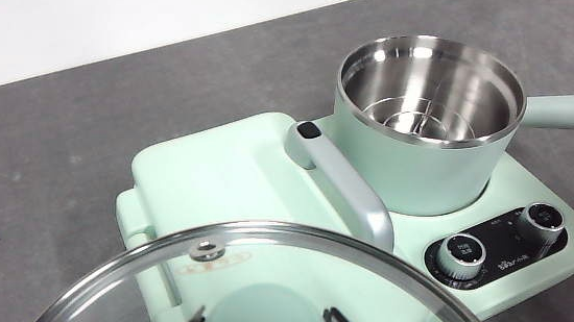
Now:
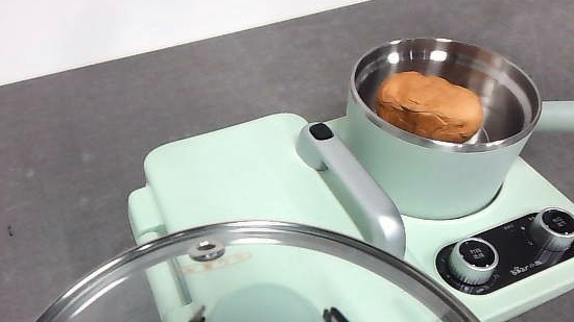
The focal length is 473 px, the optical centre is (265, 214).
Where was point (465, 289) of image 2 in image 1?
[454, 284]
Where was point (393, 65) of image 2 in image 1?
[380, 62]
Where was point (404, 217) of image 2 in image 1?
[392, 214]
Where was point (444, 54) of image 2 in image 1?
[429, 51]
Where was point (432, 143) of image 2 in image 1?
[419, 140]
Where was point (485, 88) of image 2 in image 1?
[471, 84]
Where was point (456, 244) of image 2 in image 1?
[444, 240]
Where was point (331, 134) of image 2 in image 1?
[319, 133]
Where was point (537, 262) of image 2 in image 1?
[525, 256]
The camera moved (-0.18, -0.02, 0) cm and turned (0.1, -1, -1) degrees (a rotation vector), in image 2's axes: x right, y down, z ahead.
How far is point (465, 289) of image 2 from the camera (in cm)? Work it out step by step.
Same point in image 1: (454, 284)
Lens distortion: small
Without the rotation = (454, 284) rotated by (-0.1, 1, 1) degrees = (462, 289)
Disparity in x = 462 − 465 = -3 px, too small to triangulate
Estimated depth ≈ 37.3 cm
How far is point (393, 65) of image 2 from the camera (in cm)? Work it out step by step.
Same point in image 1: (380, 62)
Lens distortion: small
Without the rotation = (380, 62) rotated by (-0.1, 1, 1) degrees = (391, 64)
Disparity in x = 391 − 393 = -2 px, too small to triangulate
Estimated depth ≈ 45.9 cm
